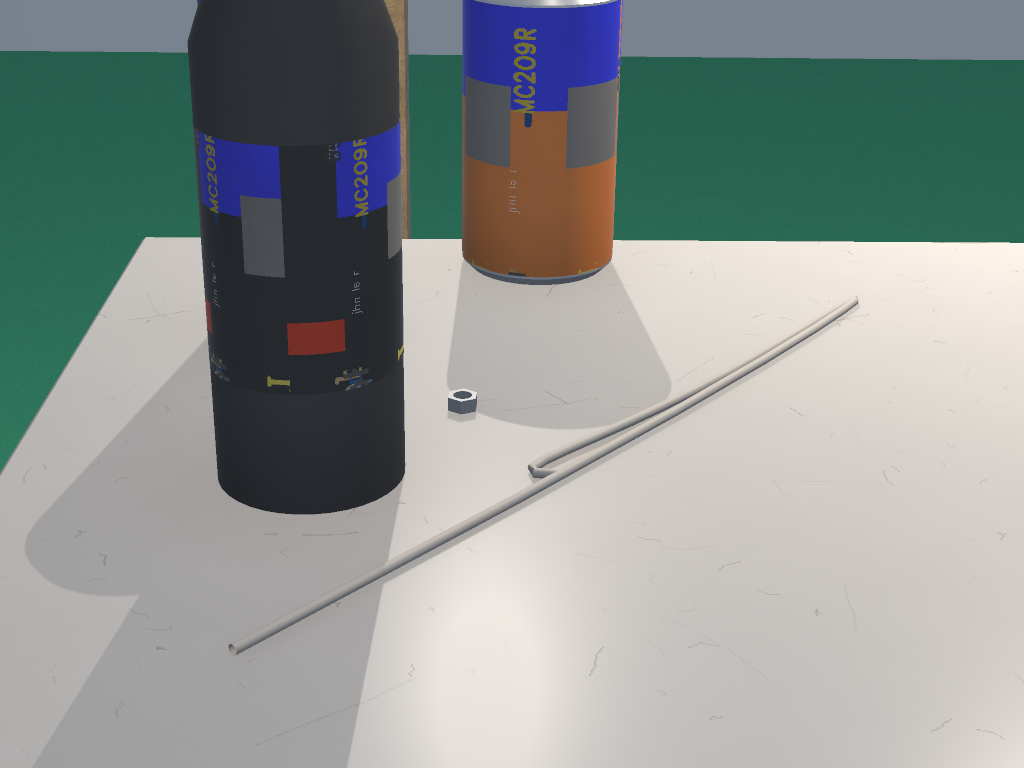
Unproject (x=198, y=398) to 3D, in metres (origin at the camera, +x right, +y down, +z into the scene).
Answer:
(-0.111, 0.005, 0.554)

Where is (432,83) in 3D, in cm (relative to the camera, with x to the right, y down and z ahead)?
(-22.8, -86.1, 448.6)

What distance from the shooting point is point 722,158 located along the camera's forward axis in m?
3.799

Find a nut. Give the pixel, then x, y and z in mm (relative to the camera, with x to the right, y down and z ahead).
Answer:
(462, 401), at (-17, 6, 543)

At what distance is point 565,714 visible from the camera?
38.5 cm

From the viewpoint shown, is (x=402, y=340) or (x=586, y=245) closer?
(x=402, y=340)

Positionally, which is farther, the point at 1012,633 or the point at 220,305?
the point at 220,305

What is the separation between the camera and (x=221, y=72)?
0.428m

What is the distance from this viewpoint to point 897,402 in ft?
1.834

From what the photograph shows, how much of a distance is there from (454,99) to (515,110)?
3745 millimetres

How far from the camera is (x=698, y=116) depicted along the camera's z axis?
4.176 metres

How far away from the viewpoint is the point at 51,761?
1.201ft

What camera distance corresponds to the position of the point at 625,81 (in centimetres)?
454.2

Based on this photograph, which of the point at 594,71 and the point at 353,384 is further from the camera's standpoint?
the point at 594,71

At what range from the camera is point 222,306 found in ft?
1.506

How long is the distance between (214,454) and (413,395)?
0.261 feet

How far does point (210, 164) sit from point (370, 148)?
0.150ft

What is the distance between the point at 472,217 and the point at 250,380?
223 millimetres
